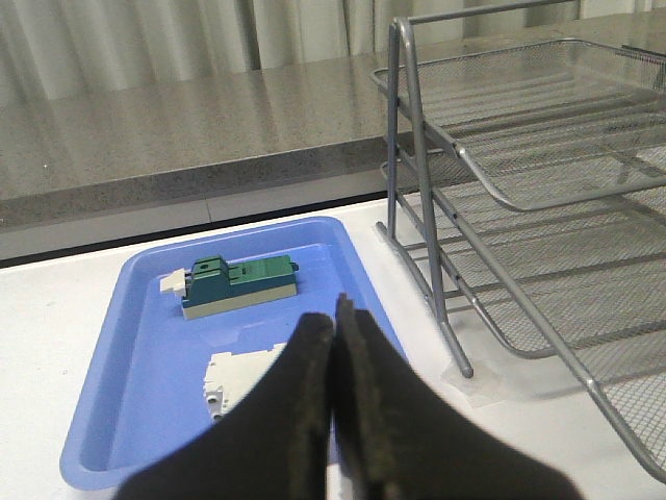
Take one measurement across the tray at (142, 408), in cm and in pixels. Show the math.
Actual span ≈ 28.6 cm
Edge pixels: (82, 389), (359, 261)
Span in pixels = sqrt((359 - 82)^2 + (389 - 261)^2) = 305 px
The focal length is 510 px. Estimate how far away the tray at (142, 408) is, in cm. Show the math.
Distance from the camera = focal length * actual span / span in pixels = 510 * 28.6 / 305 = 47.8 cm
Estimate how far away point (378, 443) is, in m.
0.066
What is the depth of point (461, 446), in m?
0.066
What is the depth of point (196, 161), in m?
0.690
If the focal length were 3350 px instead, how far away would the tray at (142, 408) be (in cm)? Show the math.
Distance from the camera = focal length * actual span / span in pixels = 3350 * 28.6 / 305 = 314.1 cm
